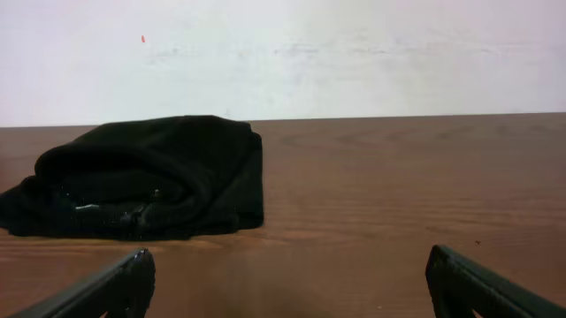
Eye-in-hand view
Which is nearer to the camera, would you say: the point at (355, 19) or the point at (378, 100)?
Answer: the point at (355, 19)
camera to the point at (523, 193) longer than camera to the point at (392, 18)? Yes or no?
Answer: no
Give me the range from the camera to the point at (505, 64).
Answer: about 617 mm
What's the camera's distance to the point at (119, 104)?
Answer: about 594 mm
